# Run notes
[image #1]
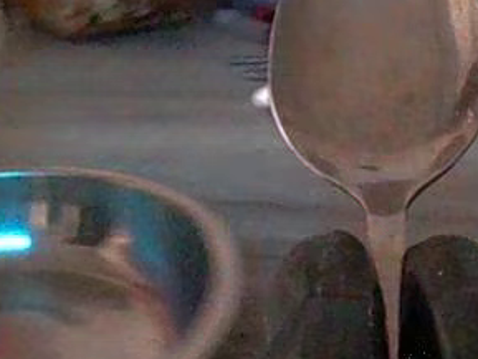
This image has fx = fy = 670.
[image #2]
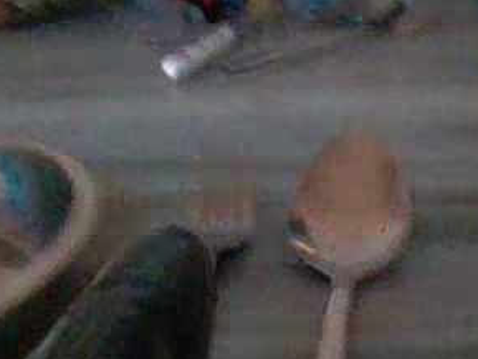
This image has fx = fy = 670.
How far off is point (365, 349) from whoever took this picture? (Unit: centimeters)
17.7
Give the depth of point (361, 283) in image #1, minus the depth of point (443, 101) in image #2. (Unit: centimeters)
-26.4
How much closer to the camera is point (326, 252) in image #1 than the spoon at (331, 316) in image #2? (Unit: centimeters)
8.9
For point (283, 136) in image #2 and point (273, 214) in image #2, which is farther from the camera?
point (283, 136) in image #2
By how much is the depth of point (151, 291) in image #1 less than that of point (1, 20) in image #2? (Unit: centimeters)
31.7
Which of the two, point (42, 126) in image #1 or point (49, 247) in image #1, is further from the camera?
point (42, 126) in image #1
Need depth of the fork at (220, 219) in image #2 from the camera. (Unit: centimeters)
23.5
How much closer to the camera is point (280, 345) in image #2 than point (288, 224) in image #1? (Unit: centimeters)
6.7
